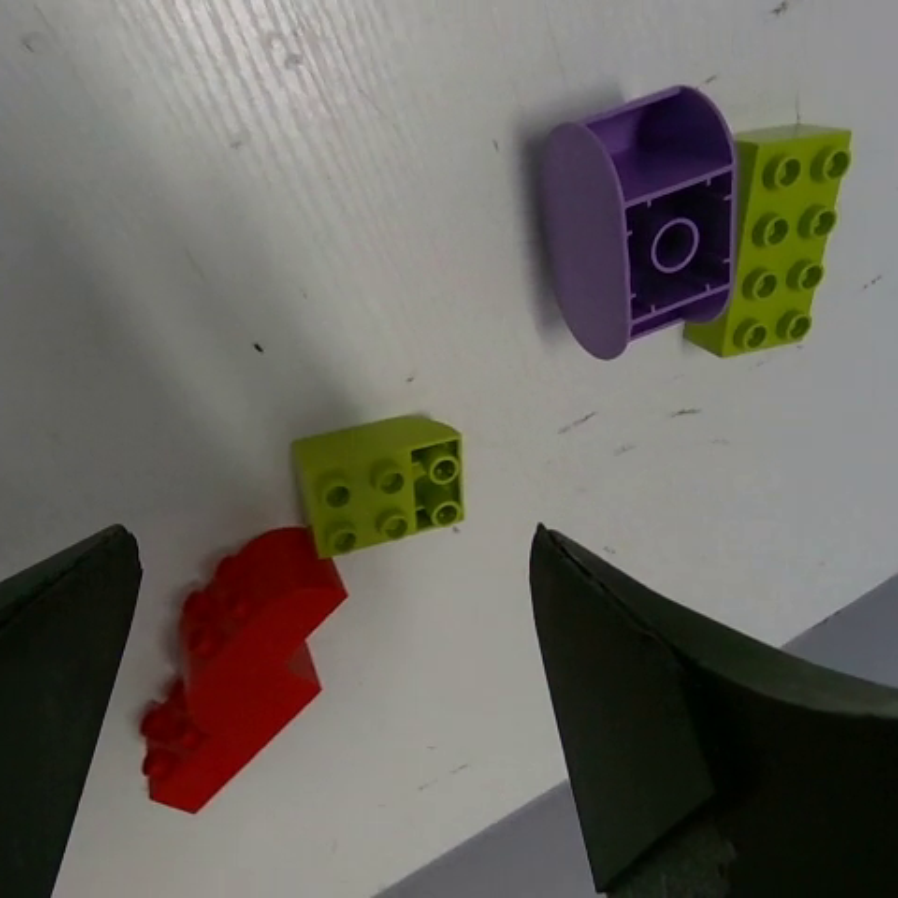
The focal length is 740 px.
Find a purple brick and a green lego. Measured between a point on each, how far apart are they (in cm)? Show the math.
Purple brick: at (638, 176), depth ≈ 17.5 cm
Green lego: at (382, 481), depth ≈ 21.0 cm
Difference across the image ≈ 9.6 cm
Depth difference = 21.0 − 17.5 = 3.5 cm
Total distance = √(difference across the image² + depth difference²) = √(9.6² + 3.5²) = 10.2 cm
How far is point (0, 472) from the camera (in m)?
0.199
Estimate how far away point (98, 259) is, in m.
0.180
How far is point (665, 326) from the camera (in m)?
0.199
